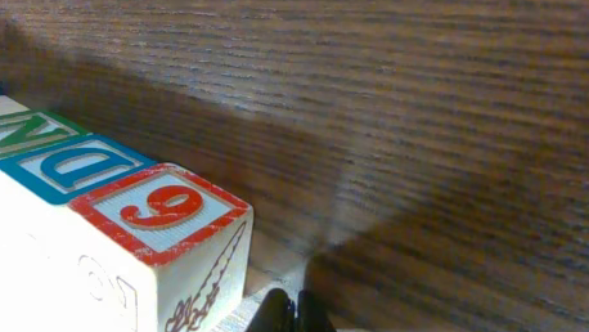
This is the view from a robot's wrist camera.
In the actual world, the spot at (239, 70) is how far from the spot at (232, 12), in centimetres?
1.2 cm
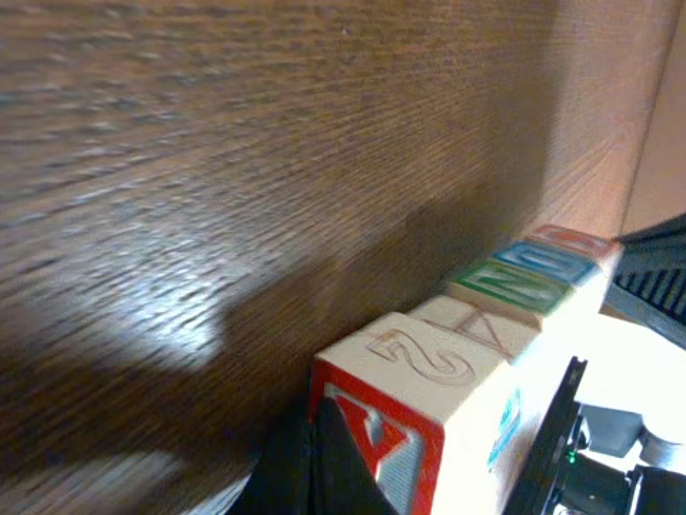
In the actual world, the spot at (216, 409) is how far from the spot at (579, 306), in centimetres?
12.8 cm
